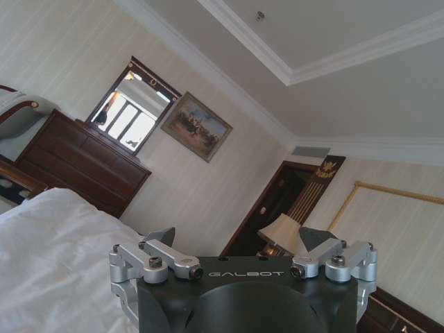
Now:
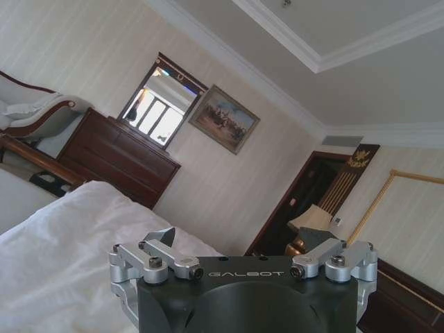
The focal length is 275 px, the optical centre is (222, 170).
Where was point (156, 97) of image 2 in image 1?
[128, 101]
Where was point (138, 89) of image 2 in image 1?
[109, 92]
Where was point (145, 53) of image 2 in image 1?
[117, 56]
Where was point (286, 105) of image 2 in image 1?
[259, 115]
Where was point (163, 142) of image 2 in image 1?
[133, 148]
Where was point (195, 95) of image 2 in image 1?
[168, 101]
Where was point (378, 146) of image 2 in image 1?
[344, 158]
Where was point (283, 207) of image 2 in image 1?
[253, 216]
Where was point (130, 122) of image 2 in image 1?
[99, 126]
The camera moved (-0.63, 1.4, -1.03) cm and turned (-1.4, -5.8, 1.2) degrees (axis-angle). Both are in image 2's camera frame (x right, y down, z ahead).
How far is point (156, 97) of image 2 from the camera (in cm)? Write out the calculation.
Same point in image 1: (128, 101)
Lens distortion: small
With the camera's turn undone = (128, 101) rotated by (1.4, 5.8, -1.2) degrees = (156, 98)
Shift in y = 98 − 97 = 1 px, too small to triangulate
Depth by eye ≈ 337.1 cm
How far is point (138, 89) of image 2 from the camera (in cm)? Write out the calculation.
Same point in image 1: (109, 92)
Lens distortion: small
With the camera's turn undone = (109, 92) rotated by (1.4, 5.8, -1.2) degrees = (138, 90)
Shift in y = 90 − 89 = 1 px, too small to triangulate
Depth by eye ≈ 329.8 cm
